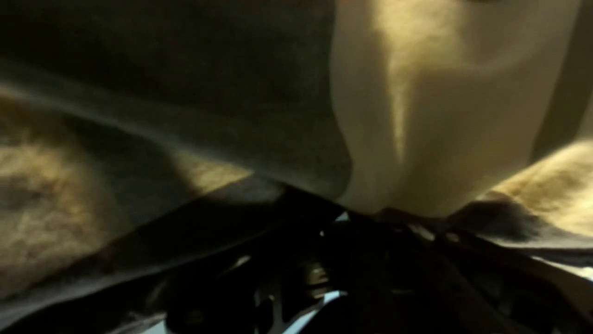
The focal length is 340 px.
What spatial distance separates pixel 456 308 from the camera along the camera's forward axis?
0.260 ft

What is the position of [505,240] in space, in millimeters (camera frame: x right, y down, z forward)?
(82, 29, 136)

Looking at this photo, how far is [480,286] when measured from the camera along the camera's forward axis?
0.111 metres

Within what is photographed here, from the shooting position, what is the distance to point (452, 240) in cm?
11.7

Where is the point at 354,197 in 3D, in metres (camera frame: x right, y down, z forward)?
(0.018, 0.009, 0.109)

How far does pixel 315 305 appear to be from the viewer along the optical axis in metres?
0.122

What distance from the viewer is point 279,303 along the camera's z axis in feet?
0.352

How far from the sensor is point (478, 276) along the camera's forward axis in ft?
0.364

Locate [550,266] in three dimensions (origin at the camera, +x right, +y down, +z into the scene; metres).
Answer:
(0.076, 0.030, 0.103)

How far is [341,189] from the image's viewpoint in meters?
0.107

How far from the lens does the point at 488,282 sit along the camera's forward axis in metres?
0.108

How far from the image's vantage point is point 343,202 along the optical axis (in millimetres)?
108
